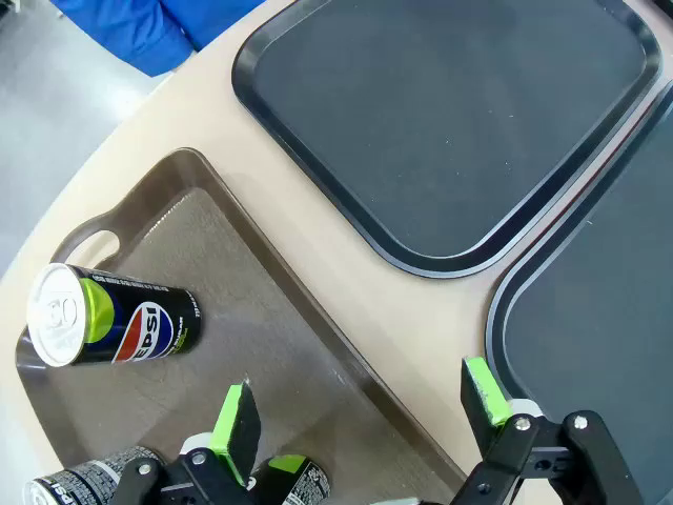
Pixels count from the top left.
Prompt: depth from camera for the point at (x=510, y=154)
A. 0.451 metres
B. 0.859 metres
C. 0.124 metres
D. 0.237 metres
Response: D

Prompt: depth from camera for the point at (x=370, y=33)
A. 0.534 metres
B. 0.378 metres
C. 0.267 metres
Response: C

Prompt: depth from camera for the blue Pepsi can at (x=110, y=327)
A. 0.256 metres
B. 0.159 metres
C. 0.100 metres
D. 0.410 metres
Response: B

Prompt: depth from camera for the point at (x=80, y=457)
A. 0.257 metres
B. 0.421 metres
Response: A

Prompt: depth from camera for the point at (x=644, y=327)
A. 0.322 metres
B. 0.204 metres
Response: B

